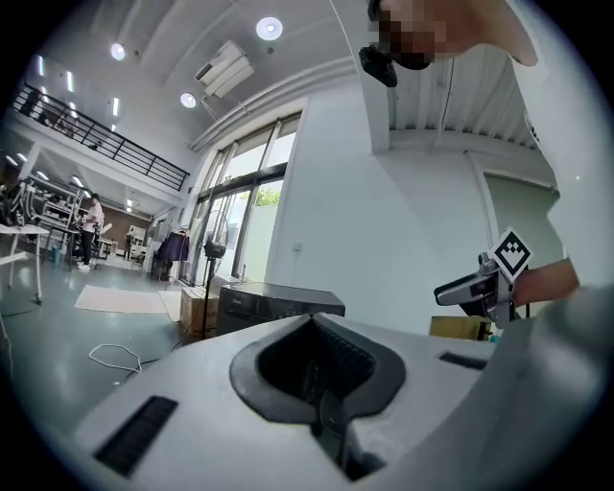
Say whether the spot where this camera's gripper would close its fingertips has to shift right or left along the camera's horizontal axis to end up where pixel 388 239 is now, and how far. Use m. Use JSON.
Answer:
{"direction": "right", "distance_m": 0.712}

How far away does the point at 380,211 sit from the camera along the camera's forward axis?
1315mm

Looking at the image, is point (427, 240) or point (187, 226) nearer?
point (427, 240)

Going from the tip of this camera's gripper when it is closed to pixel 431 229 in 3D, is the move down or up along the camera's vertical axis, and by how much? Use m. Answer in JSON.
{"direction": "up", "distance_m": 0.179}

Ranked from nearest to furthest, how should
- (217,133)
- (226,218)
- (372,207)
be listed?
1. (372,207)
2. (226,218)
3. (217,133)

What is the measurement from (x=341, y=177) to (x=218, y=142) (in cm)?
496.3

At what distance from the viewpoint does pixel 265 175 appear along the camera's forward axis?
8.295 ft

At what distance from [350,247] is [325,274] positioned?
35.7 cm

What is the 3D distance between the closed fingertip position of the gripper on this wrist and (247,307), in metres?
0.615

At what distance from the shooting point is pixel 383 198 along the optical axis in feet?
4.354

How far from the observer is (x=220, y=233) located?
9.263 feet

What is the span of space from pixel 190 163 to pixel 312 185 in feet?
19.119

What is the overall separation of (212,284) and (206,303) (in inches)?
27.04

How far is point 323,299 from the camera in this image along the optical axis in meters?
0.703

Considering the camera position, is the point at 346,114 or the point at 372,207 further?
the point at 346,114

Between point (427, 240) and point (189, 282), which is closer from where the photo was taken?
point (427, 240)

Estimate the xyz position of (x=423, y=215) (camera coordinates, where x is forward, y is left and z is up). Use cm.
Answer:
(113.2, -105.7, 26.3)

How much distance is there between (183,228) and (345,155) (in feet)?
13.053

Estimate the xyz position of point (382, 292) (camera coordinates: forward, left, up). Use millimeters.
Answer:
(1157, -637, -431)

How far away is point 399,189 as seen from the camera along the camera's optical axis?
50.19 inches

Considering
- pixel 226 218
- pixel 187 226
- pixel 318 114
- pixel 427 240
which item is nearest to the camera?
pixel 427 240

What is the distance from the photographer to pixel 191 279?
10.055 feet

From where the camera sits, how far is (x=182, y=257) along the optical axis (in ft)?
10.081

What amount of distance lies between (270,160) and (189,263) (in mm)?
3367

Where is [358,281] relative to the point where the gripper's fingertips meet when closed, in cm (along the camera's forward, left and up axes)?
(115.5, -43.9, -29.1)

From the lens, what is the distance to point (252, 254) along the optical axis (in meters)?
2.324

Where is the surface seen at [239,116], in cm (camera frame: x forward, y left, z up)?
(316.4, 201.1, 367.9)
